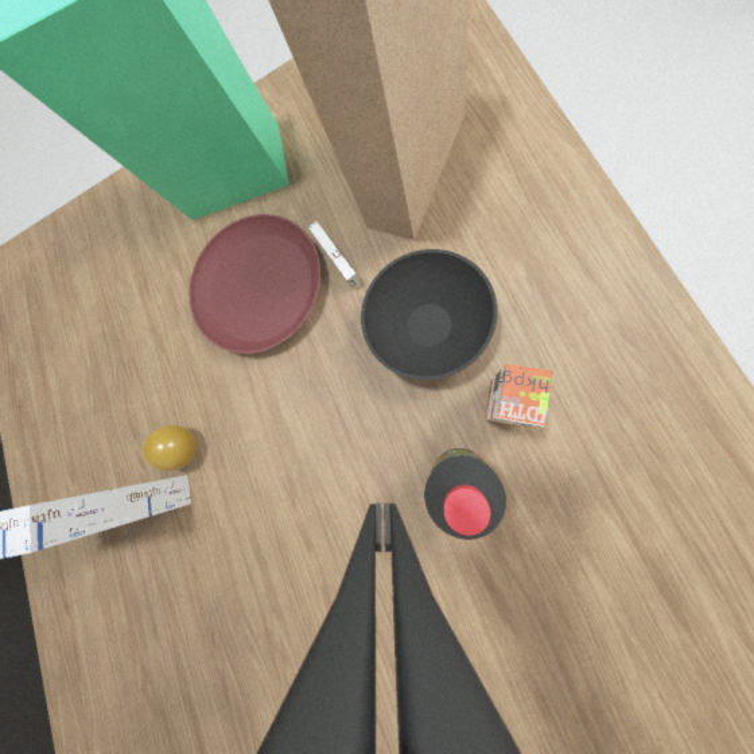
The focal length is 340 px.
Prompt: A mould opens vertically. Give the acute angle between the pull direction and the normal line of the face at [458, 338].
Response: 39°.

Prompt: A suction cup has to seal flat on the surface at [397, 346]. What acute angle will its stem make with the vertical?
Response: 41°.

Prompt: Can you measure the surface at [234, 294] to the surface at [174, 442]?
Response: 8.0 inches.

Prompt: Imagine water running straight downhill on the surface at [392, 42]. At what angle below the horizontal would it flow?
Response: 90°.

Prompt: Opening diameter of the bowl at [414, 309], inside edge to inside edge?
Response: 5.3 inches.

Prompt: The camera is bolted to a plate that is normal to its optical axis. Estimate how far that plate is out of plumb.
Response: 75°.

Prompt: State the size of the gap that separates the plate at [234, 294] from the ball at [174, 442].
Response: 4.3 inches.

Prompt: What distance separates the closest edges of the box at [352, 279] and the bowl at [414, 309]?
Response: 1.4 inches.

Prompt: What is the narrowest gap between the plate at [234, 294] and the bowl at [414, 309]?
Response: 2.8 inches.

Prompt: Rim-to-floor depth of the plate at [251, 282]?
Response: 0.7 inches.

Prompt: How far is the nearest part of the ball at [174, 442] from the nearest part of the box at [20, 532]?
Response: 0.3 inches.

